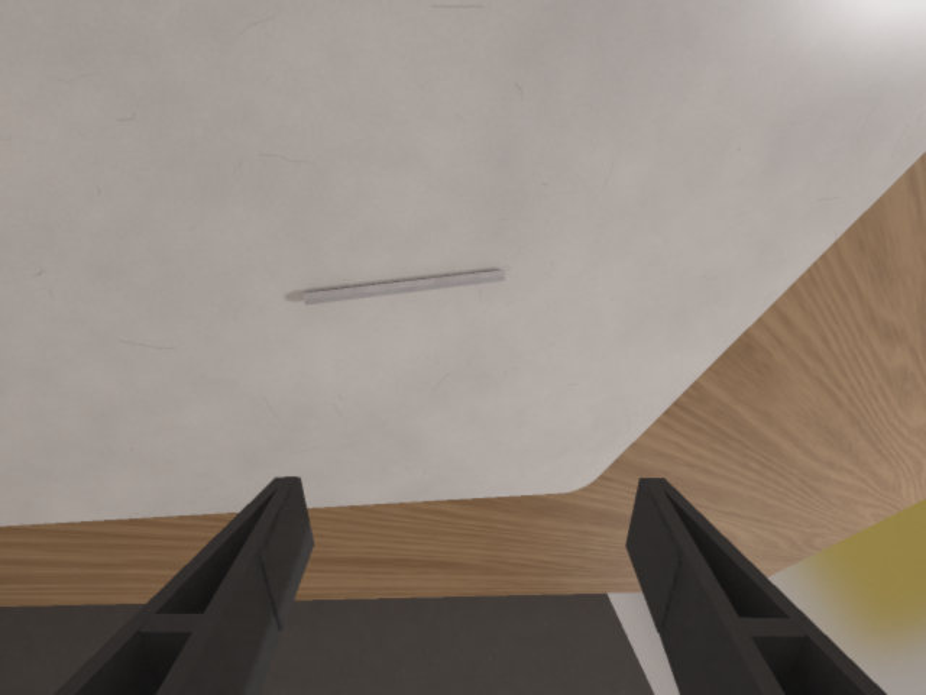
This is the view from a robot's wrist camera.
> I want to know the distance between the gripper fingertips and the driver bit. Reply in plain English.
The fingertips are 3.1 inches from the driver bit.
> Where's the spot at pixel (129, 339) relative to the claw, left or right? Reply in plain English.
Looks like left.
> What's the along-axis gap between the gripper tips and the spot at pixel (469, 265)? Reply in plain English.
Something like 3.2 inches.
> In image terms, is the spot at pixel (615, 388) left of the end effector?
No
> The spot at pixel (129, 339) — depth? Reply in plain English.
5.3 inches, roughly.
> how far ahead of the gripper tips is the spot at pixel (615, 388) along its axis
Reply in plain English.
That'd be 5.2 inches.
